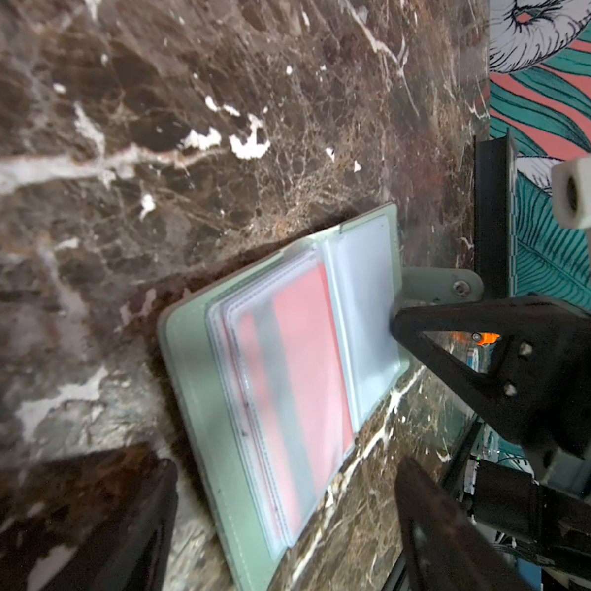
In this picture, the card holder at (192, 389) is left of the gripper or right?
Left
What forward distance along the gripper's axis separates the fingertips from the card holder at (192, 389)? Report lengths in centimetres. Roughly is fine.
About 1 cm
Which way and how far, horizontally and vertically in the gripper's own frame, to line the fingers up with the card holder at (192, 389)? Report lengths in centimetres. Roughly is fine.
Left 2 cm / up 2 cm
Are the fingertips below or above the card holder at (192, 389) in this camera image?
Below
